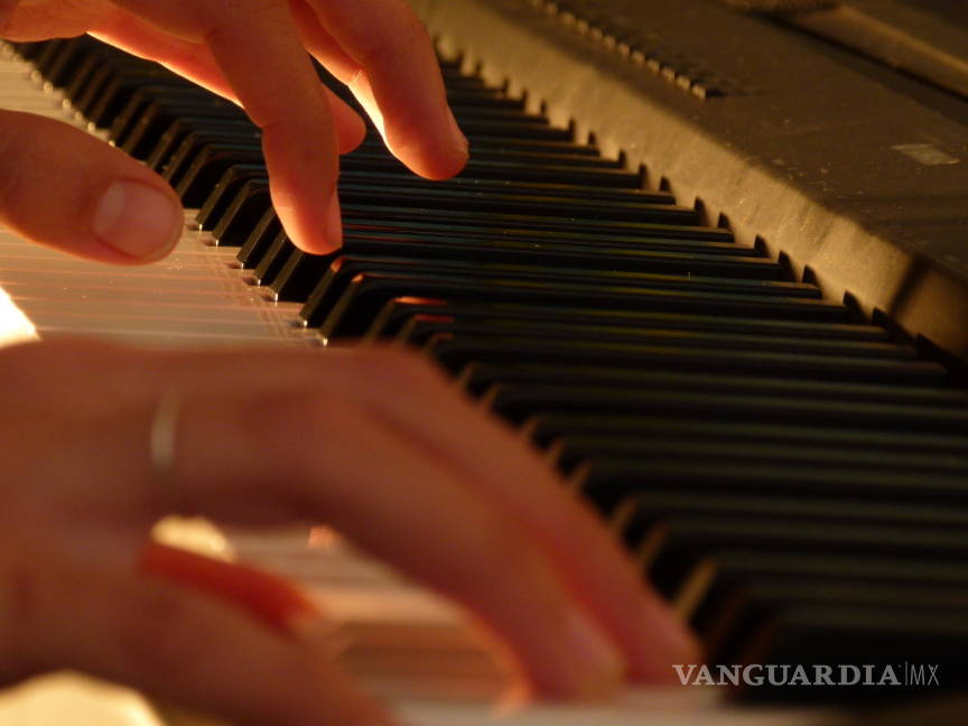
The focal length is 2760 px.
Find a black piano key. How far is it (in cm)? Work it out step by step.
Pixel: (548, 294)
Edges: (312, 309), (846, 309)
Span in pixels = 846 - 312 = 534 px
Physical span ≈ 8.5 cm
Depth = focal length · physical span / span in pixels = 2760 · 8.5 / 534 = 43.9 cm
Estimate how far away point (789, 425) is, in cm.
38.4
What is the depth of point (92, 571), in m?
0.308
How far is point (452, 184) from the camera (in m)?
0.507
